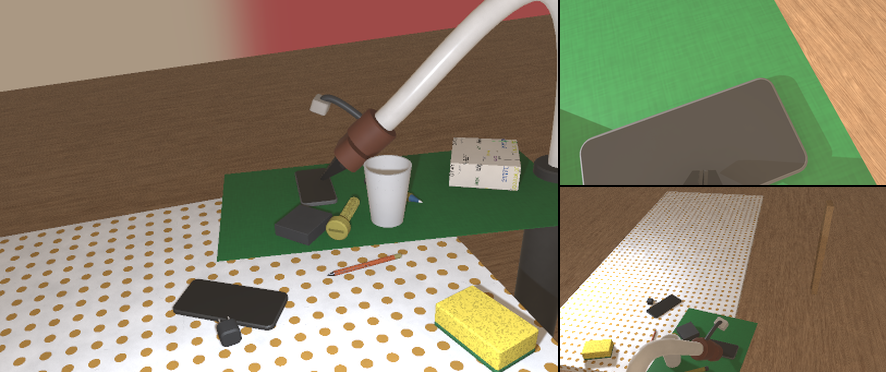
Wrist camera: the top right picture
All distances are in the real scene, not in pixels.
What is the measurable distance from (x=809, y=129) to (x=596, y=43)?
0.18 m

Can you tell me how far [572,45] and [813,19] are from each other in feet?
3.78

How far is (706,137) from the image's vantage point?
13.9 cm

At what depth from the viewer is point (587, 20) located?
0.19 meters

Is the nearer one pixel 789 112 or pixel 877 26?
pixel 789 112

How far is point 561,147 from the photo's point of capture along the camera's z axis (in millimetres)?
149

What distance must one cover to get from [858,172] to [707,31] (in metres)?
0.15

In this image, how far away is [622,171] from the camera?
13.4 cm

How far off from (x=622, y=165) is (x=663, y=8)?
13.3 centimetres

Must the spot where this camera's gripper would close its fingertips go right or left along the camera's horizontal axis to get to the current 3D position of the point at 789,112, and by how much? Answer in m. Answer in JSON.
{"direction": "right", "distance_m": 0.059}

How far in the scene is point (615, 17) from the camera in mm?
187

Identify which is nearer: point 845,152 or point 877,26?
point 845,152

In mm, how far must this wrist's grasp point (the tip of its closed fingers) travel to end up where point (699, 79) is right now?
70

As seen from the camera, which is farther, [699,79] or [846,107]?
[846,107]

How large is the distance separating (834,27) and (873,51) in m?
0.22

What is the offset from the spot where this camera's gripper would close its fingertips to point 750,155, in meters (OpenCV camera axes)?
(0.029, -0.008, 0.010)

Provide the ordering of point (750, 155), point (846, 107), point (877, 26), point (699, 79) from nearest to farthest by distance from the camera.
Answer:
point (750, 155) → point (699, 79) → point (846, 107) → point (877, 26)

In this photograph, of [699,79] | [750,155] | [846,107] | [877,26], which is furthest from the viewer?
[877,26]

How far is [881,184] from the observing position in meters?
0.82

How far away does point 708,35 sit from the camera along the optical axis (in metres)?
0.18

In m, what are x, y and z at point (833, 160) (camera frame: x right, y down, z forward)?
(0.073, 0.045, 0.138)

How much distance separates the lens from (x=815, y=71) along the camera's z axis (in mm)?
998

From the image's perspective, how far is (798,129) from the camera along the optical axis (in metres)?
0.15

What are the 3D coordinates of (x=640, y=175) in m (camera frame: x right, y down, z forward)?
(-0.052, 0.053, 0.132)

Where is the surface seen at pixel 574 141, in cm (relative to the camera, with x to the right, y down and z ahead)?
(-10.7, 3.5, 15.0)

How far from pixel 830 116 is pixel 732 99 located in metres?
0.07
